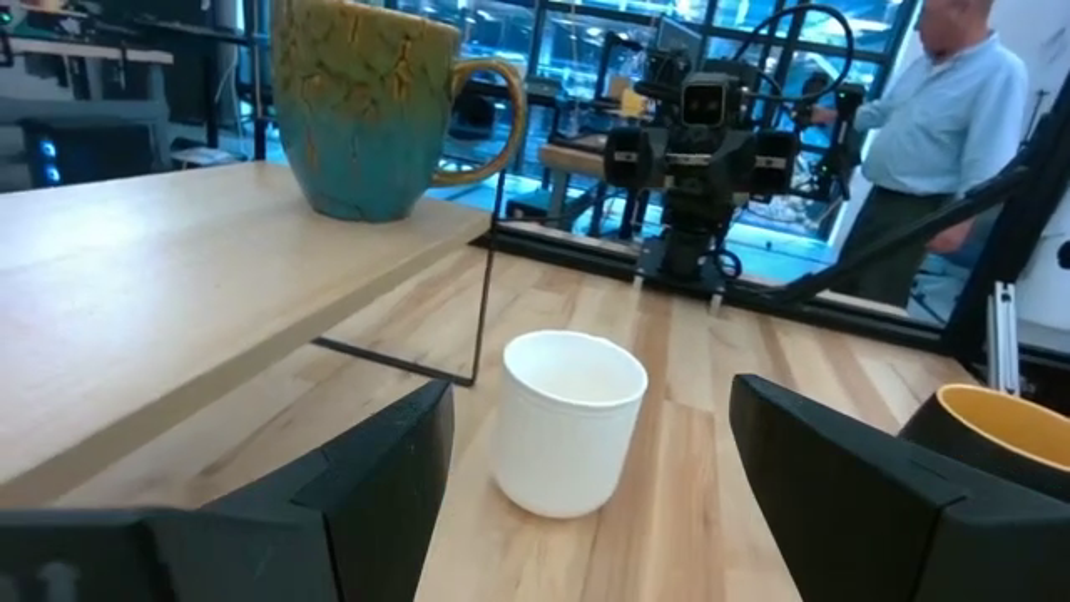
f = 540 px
How wide does the hand have to open to take the white mug?
(1) 8.0 cm
(2) 11.8 cm
1
Length of the white mug?
(1) 11.7 cm
(2) 23.7 cm
(3) 98.1 cm
(4) 48.2 cm
1
